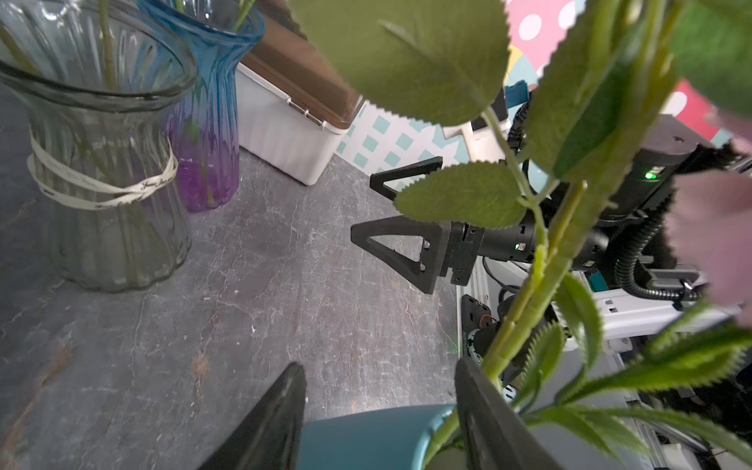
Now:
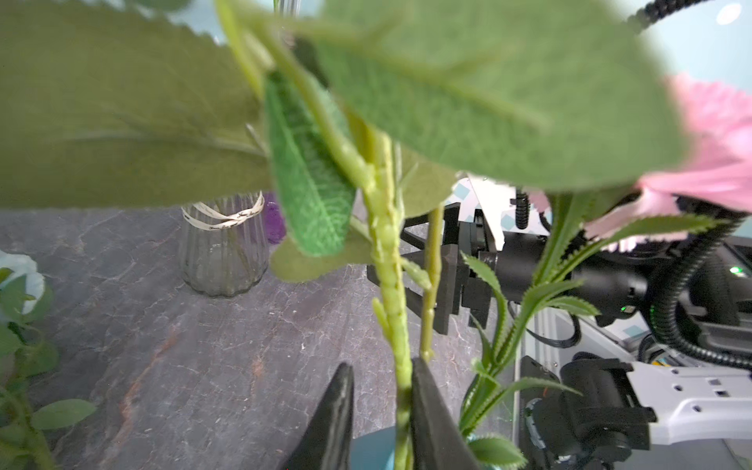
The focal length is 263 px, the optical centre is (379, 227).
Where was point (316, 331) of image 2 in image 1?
[267, 309]
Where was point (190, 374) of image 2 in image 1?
[105, 395]
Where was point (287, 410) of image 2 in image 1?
[246, 401]
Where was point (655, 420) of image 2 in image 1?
[570, 336]
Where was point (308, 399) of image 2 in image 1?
[269, 383]
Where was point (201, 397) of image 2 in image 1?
[129, 418]
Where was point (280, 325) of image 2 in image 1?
[220, 311]
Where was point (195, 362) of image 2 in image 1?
[109, 379]
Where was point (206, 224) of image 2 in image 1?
[88, 202]
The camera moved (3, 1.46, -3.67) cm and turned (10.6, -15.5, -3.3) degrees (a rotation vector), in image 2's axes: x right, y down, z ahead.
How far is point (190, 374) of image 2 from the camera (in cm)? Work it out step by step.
In image 1: (105, 395)
Lens distortion: small, but non-square pixels can throw off triangulation
Depth by eye ≈ 28.3 cm
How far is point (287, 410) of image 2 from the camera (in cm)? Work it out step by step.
In image 1: (246, 401)
Lens distortion: small, but non-square pixels can throw off triangulation
Depth by eye ≈ 29.4 cm
